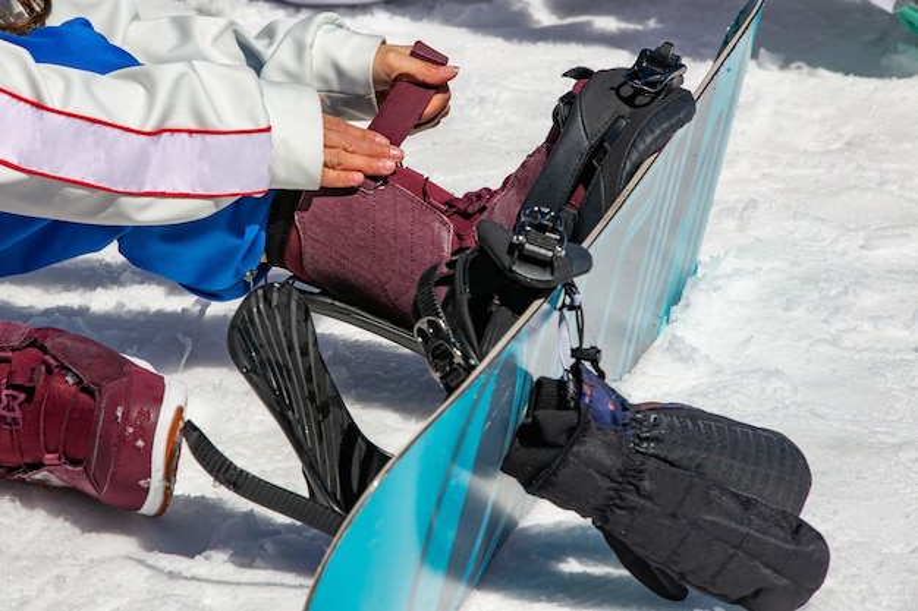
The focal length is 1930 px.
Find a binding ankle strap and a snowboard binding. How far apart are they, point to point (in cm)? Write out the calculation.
Binding ankle strap: at (260, 485), depth ≈ 182.2 cm
Snowboard binding: at (296, 412), depth ≈ 194.6 cm
Difference across the image ≈ 6.7 cm
Depth difference = 194.6 - 182.2 = 12.4 cm
Total distance = sqrt(difference across the image^2 + depth difference^2) = sqrt(6.7^2 + 12.4^2) = 14.1 cm
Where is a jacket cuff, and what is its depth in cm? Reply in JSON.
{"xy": [294, 135], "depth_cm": 198.6}
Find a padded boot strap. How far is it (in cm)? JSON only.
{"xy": [604, 122], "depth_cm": 209.1}
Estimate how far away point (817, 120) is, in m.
2.898
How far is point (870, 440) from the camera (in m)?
2.067
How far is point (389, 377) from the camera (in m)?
2.248
